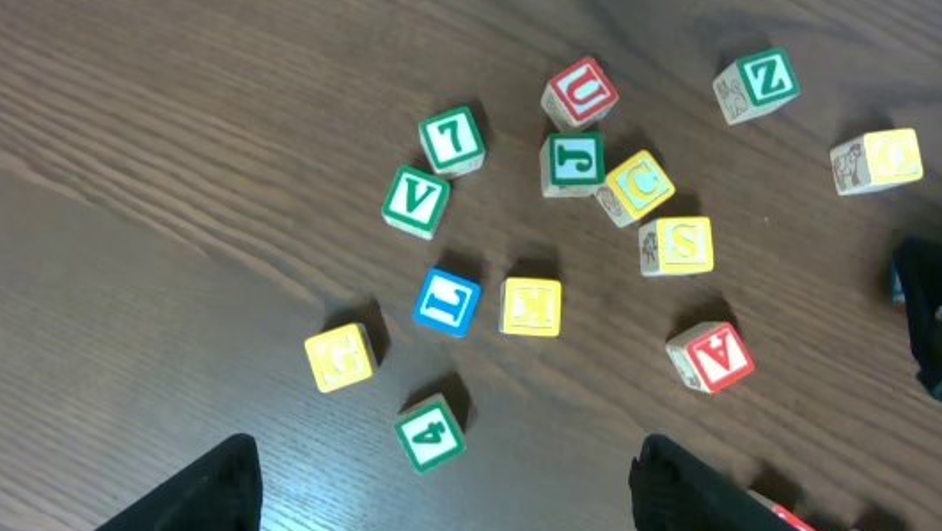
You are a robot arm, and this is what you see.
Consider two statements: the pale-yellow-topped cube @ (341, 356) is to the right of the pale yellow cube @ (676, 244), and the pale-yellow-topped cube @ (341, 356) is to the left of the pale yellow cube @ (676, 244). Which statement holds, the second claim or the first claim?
The second claim.
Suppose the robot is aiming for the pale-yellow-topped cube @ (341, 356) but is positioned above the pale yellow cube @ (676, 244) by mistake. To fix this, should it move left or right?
Left.
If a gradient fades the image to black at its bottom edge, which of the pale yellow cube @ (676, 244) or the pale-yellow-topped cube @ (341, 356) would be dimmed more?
The pale-yellow-topped cube.
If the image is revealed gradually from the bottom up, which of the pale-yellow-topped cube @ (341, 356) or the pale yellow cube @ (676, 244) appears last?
The pale yellow cube.
